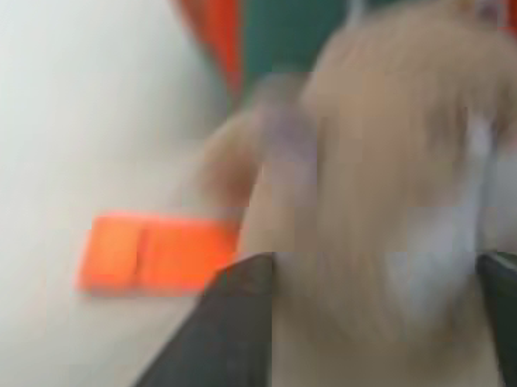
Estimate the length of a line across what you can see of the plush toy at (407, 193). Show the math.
Physical size: about 5.5 cm
Endpoints: (320, 55), (481, 309)
Apparent size = sqrt((481 - 320)^2 + (309 - 55)^2) = 301 px
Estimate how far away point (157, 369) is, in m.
0.07
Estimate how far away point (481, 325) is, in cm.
9.7
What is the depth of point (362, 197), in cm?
9.1
